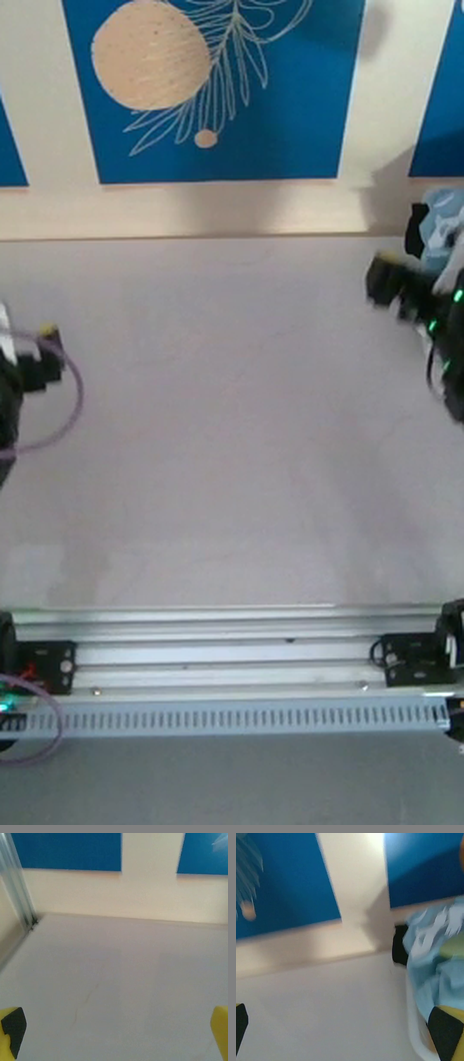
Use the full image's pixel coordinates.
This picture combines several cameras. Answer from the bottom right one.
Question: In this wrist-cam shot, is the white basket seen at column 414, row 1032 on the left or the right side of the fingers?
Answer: right

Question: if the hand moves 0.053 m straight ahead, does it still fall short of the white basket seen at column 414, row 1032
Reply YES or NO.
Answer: YES.

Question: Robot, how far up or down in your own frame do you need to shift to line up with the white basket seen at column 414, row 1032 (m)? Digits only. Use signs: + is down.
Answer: 0.159

